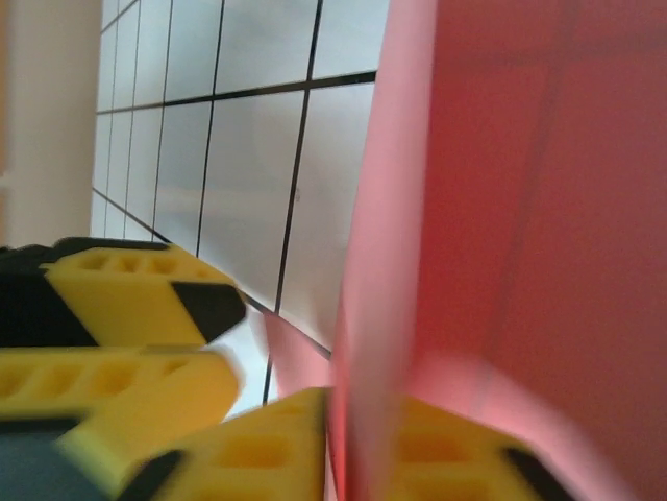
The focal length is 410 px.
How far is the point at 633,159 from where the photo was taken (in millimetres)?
80

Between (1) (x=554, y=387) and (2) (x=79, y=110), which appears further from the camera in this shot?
(2) (x=79, y=110)

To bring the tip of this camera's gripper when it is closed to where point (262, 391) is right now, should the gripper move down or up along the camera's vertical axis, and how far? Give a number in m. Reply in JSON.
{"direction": "down", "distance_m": 0.030}

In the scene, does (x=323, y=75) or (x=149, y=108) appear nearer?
(x=323, y=75)

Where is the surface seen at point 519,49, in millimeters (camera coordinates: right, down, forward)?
(45, -49, 98)

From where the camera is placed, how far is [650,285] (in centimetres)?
7.8

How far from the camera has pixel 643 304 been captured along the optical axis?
0.079 m

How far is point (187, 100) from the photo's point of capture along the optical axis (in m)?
0.277

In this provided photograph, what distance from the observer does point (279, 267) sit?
0.598 ft

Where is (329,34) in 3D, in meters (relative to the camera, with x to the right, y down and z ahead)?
(-0.001, -0.083, 0.155)

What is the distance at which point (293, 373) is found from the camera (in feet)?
0.570

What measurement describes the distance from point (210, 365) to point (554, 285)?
0.281 ft

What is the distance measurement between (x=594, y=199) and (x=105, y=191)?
0.529m

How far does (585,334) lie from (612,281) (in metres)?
0.013

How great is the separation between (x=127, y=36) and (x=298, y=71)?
342 millimetres

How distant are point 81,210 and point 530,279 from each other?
2.206 feet

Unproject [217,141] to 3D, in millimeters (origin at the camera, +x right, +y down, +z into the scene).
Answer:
(-67, -65, 236)

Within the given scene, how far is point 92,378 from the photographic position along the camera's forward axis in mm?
99

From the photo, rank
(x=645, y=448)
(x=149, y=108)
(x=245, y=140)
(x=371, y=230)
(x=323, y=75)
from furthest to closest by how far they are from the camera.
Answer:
(x=149, y=108), (x=245, y=140), (x=323, y=75), (x=371, y=230), (x=645, y=448)

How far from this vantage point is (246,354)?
20.7 centimetres

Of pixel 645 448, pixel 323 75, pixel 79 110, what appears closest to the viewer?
pixel 645 448

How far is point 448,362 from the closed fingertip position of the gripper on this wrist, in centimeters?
3.6

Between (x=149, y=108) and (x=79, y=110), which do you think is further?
(x=79, y=110)

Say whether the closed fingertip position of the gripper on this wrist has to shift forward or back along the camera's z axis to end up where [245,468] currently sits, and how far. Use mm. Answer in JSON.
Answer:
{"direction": "back", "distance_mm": 33}

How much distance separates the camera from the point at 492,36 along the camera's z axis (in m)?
0.103

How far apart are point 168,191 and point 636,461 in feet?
0.993

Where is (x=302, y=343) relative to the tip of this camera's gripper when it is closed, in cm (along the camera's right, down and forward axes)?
(-1.4, 0.2, 7.5)
